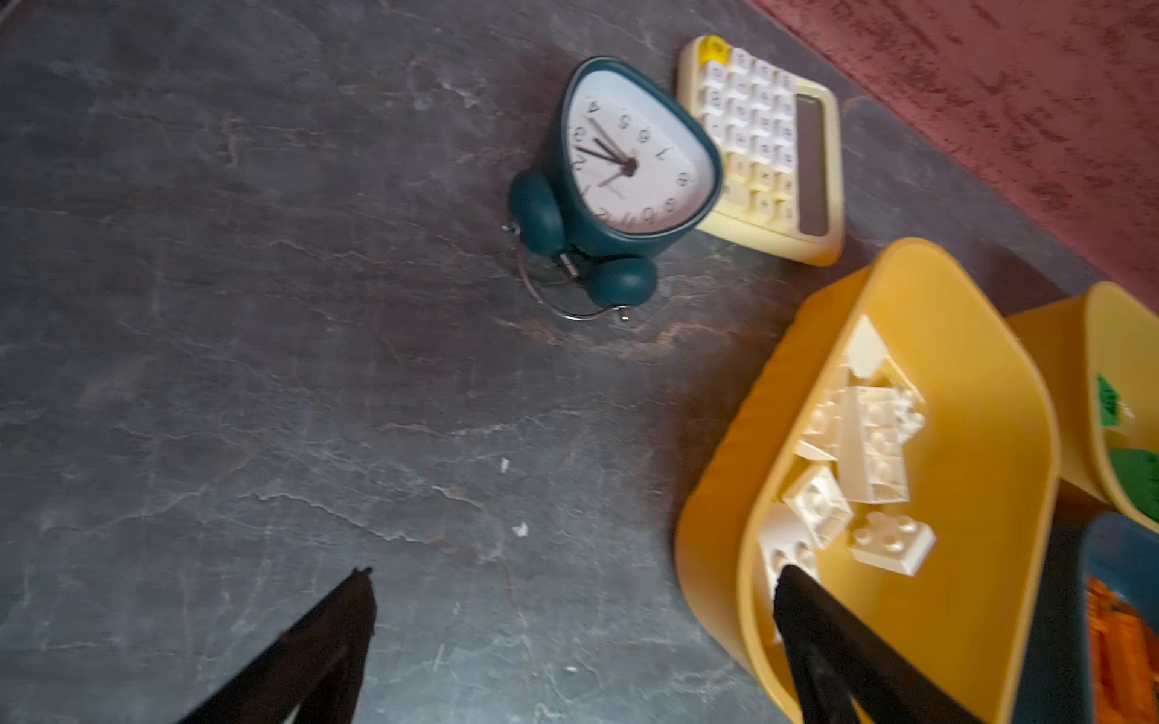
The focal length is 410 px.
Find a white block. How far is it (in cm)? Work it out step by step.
Position in the image: (895, 544)
Endpoints: (885, 569), (900, 516)
Size in pixels = √((900 - 885)² + (569 - 516)²) = 55 px
True size ≈ 3.1 cm
Depth = focal length · true size / size in pixels = 410 · 3.1 / 55 = 23.1 cm
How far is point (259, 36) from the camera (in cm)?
18.9
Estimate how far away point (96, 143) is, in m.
0.161
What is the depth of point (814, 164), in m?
0.273
